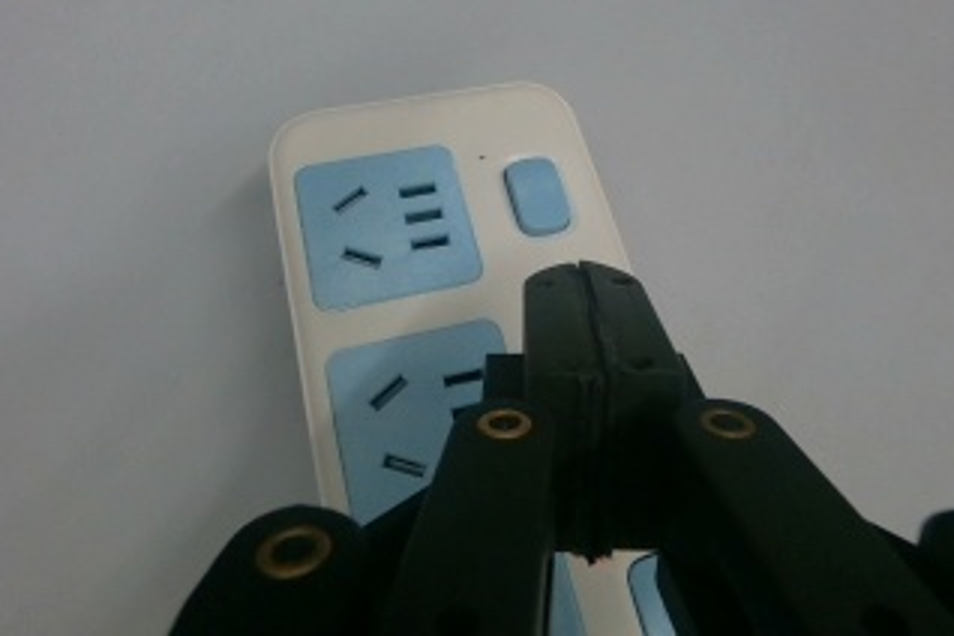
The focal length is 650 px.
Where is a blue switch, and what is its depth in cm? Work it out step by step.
Pixel: (535, 196)
Opposite edges: (511, 205), (562, 188)
Size in pixels = √((562 - 511)² + (205 - 188)²) = 54 px
Real size ≈ 1.2 cm
Distance = focal length · real size / size in pixels = 650 · 1.2 / 54 = 14.4 cm
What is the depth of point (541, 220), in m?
0.139
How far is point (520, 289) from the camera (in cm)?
13.3
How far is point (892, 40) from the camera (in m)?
0.218
